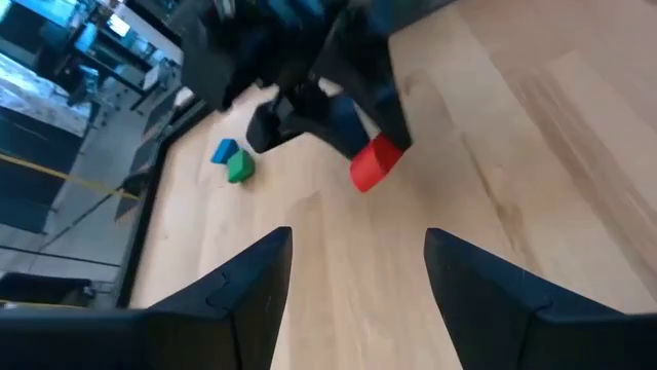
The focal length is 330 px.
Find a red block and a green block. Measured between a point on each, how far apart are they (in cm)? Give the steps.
Red block: pixel (373, 163), depth ≈ 20.3 cm
Green block: pixel (240, 162), depth ≈ 41.9 cm
Offset across the image ≈ 14.0 cm
Depth offset = 41.9 - 20.3 = 21.6 cm
Distance = √(offset across the image² + depth offset²) = √(14.0² + 21.6²) = 25.7 cm
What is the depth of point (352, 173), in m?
0.218
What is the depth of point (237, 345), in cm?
6.1
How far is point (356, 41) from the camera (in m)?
0.192
